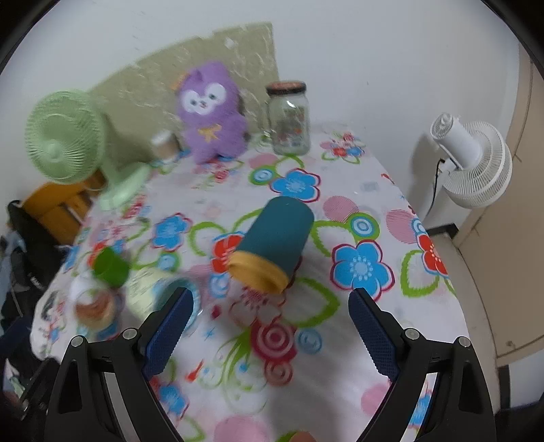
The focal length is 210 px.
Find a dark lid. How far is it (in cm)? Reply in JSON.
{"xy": [291, 86], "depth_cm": 29.1}
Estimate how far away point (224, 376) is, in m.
0.176
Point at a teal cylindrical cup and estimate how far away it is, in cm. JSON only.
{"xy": [263, 261], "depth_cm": 19.3}
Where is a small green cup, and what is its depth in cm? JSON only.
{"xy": [110, 267], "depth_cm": 23.4}
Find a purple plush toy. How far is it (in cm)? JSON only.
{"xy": [216, 126], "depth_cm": 36.7}
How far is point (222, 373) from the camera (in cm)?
17.9
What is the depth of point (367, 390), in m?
0.146
